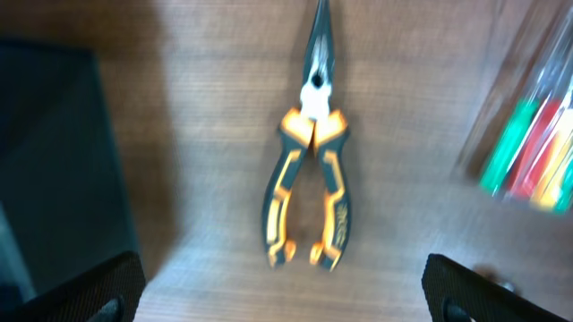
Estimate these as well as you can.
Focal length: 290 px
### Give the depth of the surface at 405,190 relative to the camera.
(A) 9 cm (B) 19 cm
B

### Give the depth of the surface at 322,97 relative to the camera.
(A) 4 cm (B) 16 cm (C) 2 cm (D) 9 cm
B

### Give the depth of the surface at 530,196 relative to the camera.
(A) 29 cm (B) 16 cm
B

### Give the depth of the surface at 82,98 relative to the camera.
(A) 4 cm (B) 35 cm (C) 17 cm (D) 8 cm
C

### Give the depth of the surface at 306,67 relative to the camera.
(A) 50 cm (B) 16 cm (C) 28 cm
B

